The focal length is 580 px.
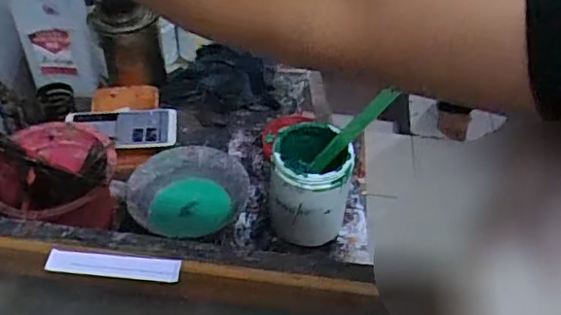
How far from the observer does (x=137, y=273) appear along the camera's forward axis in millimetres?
560

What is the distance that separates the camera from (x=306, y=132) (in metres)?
0.721

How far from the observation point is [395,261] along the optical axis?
152.3 cm

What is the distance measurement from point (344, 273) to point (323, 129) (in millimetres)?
208

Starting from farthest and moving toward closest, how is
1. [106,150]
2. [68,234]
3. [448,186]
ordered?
[448,186]
[106,150]
[68,234]

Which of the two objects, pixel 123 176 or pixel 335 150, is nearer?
pixel 335 150

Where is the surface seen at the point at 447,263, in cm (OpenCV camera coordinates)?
(44.7, 28.5, 156.0)

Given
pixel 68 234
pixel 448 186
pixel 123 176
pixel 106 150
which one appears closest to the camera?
pixel 68 234

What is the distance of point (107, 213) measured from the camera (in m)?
0.799

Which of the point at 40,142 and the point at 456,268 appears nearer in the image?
the point at 40,142

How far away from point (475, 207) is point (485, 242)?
0.119 metres

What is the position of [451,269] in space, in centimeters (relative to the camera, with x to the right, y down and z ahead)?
(45.8, 30.2, 156.3)

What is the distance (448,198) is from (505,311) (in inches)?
12.67

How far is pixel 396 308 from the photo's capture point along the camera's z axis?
1.489 metres

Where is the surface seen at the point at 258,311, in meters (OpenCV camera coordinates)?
(-0.023, 0.163, 0.616)

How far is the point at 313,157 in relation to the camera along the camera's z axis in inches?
29.33

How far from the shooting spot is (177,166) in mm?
793

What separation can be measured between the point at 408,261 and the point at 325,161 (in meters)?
0.892

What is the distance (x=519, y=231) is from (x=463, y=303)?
0.264 metres

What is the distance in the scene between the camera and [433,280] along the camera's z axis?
1.514 metres

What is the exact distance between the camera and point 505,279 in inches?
58.58

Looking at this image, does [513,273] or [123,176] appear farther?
[513,273]

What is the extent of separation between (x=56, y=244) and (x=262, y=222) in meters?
0.285
